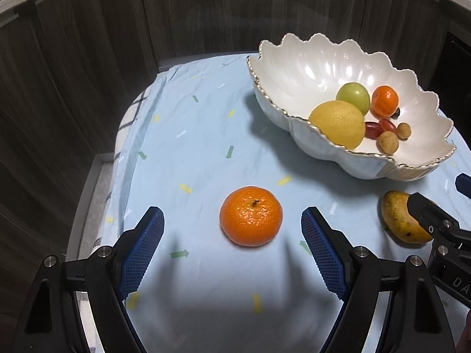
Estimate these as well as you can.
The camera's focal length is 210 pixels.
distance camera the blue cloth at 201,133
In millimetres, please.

236 mm

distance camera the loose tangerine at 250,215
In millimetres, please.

137 mm

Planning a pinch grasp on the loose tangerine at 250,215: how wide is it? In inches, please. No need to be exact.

2 in

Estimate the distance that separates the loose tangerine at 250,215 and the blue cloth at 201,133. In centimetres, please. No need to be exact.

13 cm

